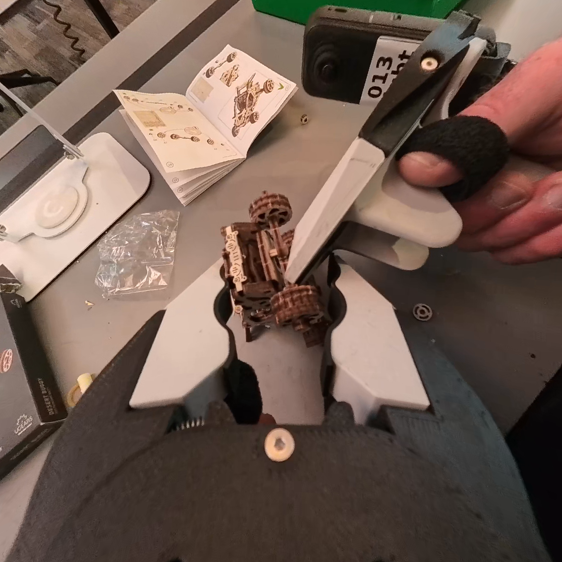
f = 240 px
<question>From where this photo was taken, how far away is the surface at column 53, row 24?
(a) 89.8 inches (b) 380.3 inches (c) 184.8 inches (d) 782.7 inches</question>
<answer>(a)</answer>
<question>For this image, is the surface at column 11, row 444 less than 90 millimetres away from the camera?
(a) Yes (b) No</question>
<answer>(b)</answer>
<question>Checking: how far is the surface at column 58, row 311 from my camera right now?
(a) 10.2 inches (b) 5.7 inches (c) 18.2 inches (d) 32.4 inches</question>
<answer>(a)</answer>
